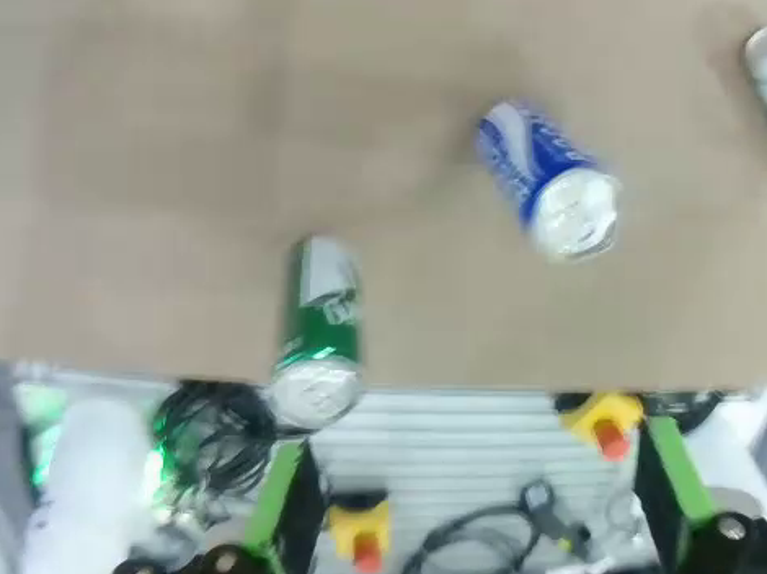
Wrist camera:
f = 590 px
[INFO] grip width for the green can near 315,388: 4.2 cm
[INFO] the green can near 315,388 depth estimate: 31.3 cm
